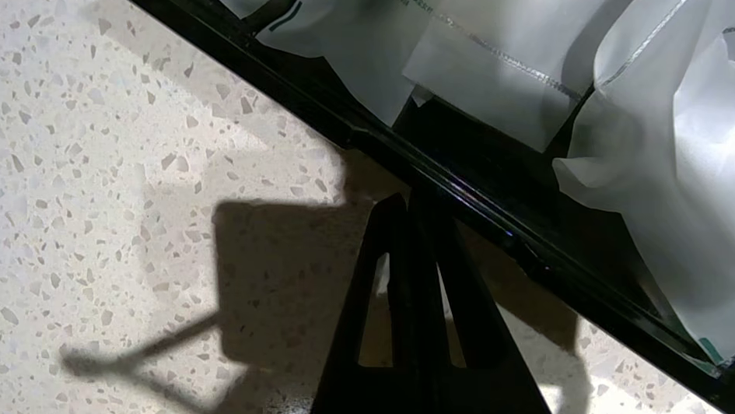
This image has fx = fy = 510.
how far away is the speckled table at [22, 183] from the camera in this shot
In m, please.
0.167 m
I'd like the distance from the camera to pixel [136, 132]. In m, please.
0.161 m
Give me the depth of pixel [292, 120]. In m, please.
0.156 m
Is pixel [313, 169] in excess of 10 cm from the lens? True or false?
true
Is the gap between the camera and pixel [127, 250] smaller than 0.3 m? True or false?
true
